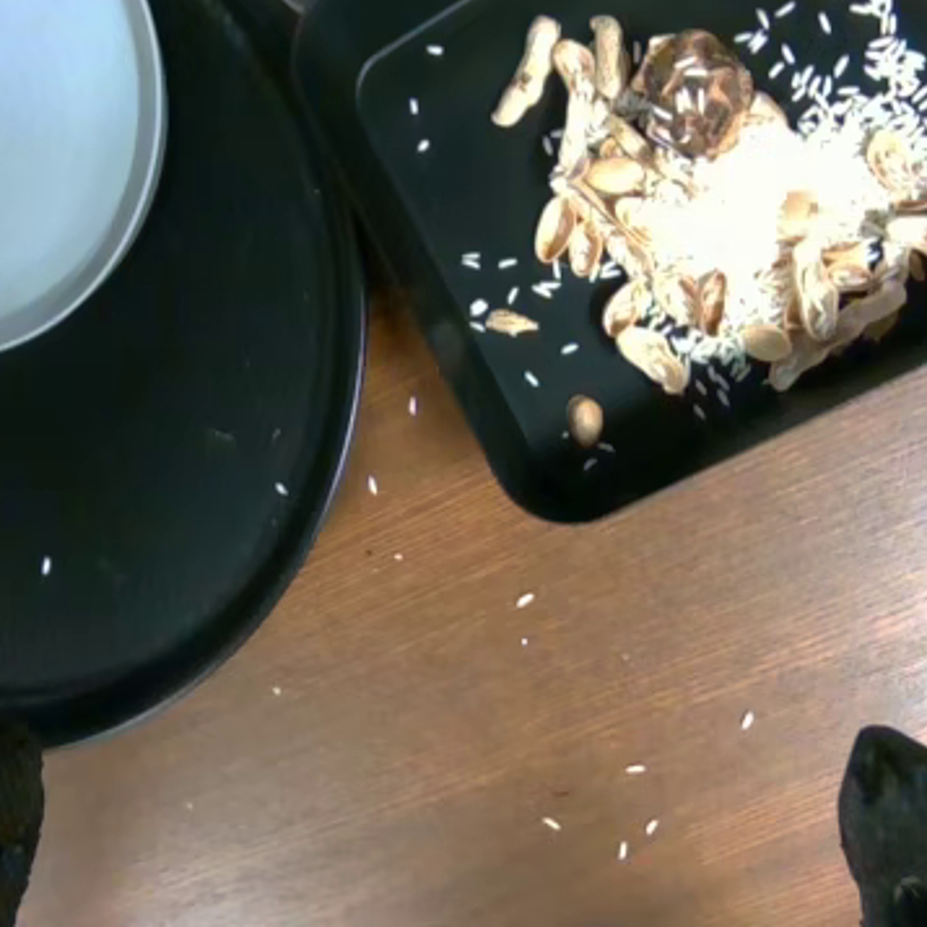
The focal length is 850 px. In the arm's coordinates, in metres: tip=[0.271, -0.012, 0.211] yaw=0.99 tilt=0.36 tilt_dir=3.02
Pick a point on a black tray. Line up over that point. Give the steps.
Black tray: pixel (453, 201)
Going straight down, the gripper lands at: (533, 504)
Error right in the picture ≈ -0.032 m
Error up in the picture ≈ 0.103 m
Picture right, in the arm's axes = (cos(yaw), sin(yaw)) = (cos(0.99), sin(0.99)) = (0.549, 0.836)
Picture up, in the arm's axes = (-sin(yaw), cos(yaw)) = (-0.836, 0.549)
Move = error right · picture right + error up · picture up = -0.032 · (0.549, 0.836) + 0.103 · (-0.836, 0.549) = (-0.104, 0.030) m
New position = tip + move = (0.271, -0.012) + (-0.104, 0.030) = (0.167, 0.018) m
Length of the move = √((-0.104)² + 0.030²) = 0.108 m
Lined up already (within 0.02 m)? 0.108 ≥ 0.02, so no
